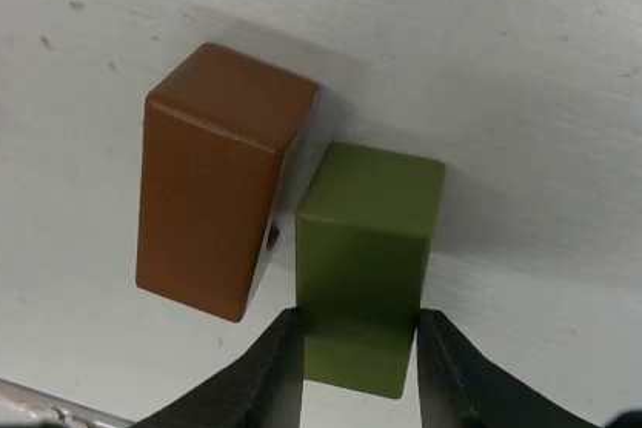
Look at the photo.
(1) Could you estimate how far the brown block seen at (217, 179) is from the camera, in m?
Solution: about 0.130m
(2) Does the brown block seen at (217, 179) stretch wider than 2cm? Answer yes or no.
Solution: yes
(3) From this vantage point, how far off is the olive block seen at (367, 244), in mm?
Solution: about 129mm
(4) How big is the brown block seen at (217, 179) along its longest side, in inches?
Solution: about 2.6in
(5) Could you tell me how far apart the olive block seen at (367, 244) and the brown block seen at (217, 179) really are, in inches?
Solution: about 1.4in
